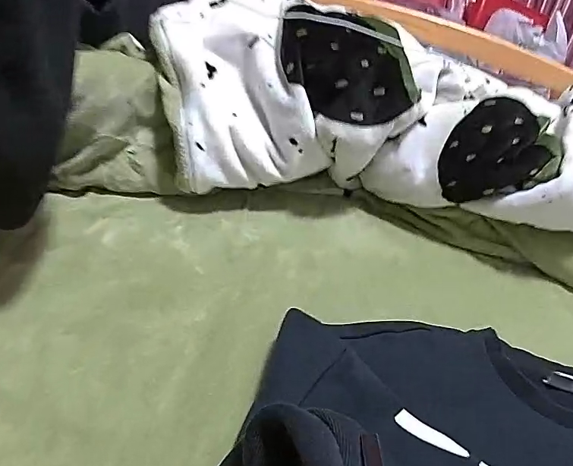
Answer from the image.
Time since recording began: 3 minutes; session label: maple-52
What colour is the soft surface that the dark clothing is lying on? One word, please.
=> Green
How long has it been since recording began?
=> 3 minutes
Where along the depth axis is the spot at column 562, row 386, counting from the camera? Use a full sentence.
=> The distance between the lens and the spot at column 562, row 386 is 34.9 cm.
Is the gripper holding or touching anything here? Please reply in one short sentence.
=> I can't tell, because no gripper fingers are clearly visible in the photo.
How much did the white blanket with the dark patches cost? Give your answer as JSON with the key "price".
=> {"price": "can't tell from the photo"}
